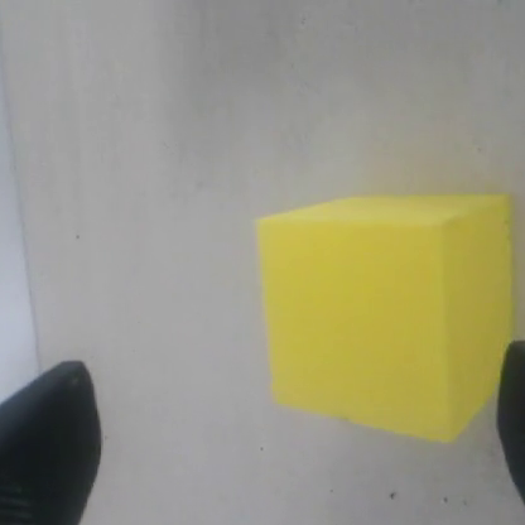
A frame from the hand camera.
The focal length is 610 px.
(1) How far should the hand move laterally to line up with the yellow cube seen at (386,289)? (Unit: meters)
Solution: right by 0.029m
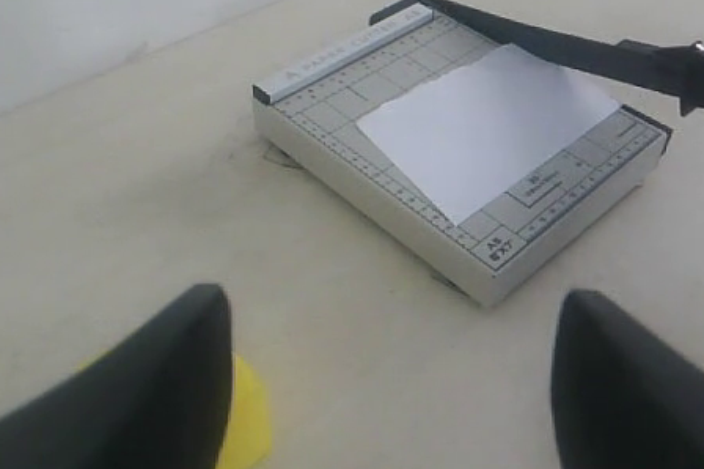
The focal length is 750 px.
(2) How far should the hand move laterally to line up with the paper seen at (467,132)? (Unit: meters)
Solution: right by 0.053m
